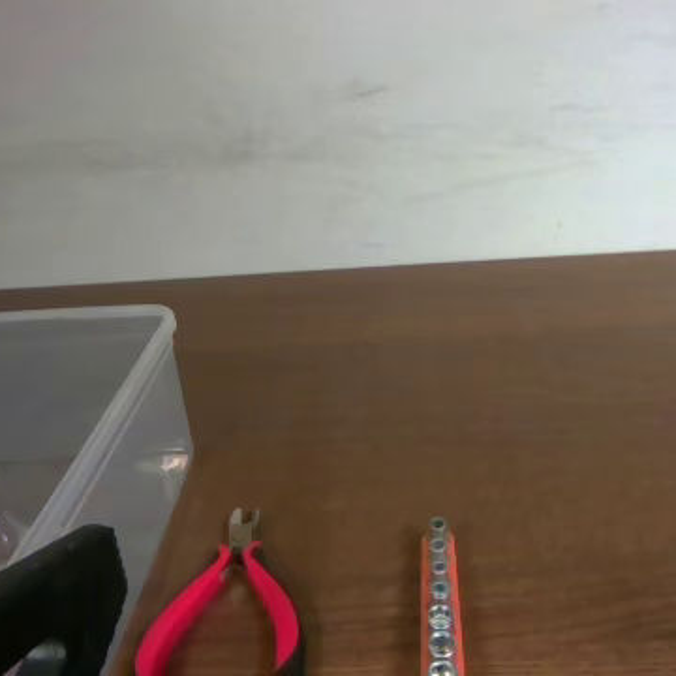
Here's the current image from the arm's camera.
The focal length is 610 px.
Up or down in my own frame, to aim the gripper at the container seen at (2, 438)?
down
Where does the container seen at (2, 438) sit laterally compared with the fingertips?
left 0.265 meters
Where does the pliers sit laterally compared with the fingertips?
left 0.088 meters
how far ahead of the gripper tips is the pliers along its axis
0.155 meters
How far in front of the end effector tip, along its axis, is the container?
0.248 meters
